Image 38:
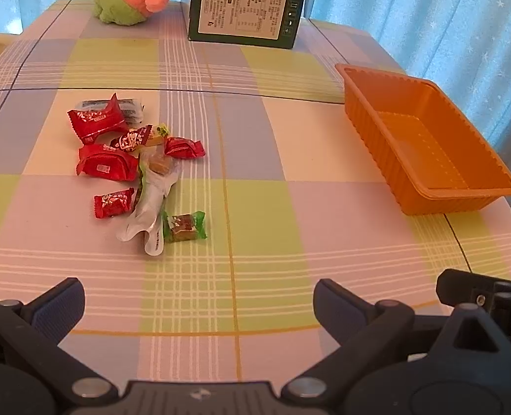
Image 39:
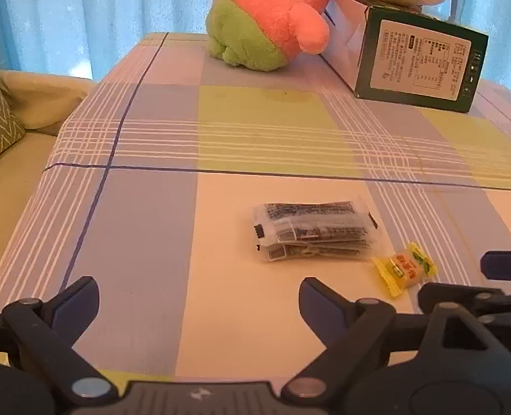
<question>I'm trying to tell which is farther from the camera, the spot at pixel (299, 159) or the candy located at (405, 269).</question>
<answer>The spot at pixel (299, 159).</answer>
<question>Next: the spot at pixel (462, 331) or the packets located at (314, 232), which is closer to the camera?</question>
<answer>The spot at pixel (462, 331).</answer>
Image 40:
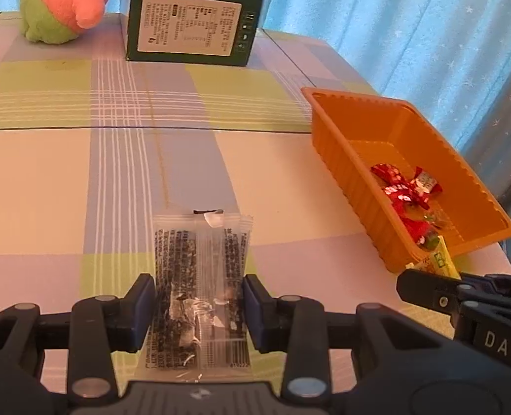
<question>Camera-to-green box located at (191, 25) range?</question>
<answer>About 500 millimeters.</answer>
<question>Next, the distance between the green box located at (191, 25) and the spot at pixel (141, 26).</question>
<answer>About 75 millimeters.</answer>
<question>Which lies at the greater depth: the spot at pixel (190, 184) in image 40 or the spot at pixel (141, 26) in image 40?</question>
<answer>The spot at pixel (141, 26) in image 40.</answer>
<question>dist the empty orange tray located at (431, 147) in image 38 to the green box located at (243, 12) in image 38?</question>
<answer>About 391 millimeters.</answer>
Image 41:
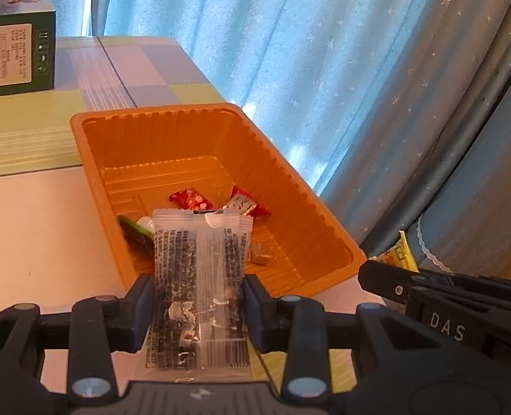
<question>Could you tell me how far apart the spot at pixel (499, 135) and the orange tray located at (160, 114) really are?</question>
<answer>About 1008 millimeters.</answer>
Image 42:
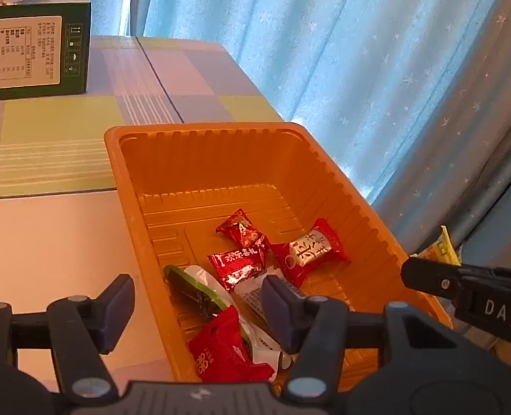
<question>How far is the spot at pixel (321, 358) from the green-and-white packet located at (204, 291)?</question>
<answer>About 187 millimeters.</answer>
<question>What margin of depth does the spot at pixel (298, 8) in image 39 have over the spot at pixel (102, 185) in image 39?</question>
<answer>About 156 millimeters.</answer>
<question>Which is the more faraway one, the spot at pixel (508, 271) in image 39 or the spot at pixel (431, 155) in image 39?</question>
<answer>The spot at pixel (431, 155) in image 39.</answer>
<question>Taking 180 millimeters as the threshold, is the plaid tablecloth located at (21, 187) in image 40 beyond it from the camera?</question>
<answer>Yes.</answer>
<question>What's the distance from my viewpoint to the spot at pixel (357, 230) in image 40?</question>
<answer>About 392 millimeters.</answer>
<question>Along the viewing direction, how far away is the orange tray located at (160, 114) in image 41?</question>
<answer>About 403 millimeters.</answer>
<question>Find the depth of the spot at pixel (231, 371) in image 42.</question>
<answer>About 204 millimeters.</answer>
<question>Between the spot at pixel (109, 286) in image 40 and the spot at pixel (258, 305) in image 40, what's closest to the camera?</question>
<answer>The spot at pixel (258, 305) in image 40.</answer>
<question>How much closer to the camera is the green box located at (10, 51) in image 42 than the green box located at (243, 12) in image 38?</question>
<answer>256 millimeters.</answer>
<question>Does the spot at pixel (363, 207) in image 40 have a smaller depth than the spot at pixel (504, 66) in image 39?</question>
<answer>Yes.</answer>
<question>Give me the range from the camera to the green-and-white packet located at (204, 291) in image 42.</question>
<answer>About 252 millimeters.</answer>
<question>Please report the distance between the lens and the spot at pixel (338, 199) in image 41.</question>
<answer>About 1392 millimeters.</answer>
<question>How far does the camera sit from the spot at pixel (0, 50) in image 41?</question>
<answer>About 378 millimeters.</answer>
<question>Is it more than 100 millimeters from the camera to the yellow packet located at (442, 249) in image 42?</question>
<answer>Yes.</answer>
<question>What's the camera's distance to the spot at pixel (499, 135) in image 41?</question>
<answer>About 928 millimeters.</answer>
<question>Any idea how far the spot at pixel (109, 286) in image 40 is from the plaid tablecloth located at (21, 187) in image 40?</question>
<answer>About 137 millimeters.</answer>
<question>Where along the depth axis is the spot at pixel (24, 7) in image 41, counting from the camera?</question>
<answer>About 380 millimeters.</answer>
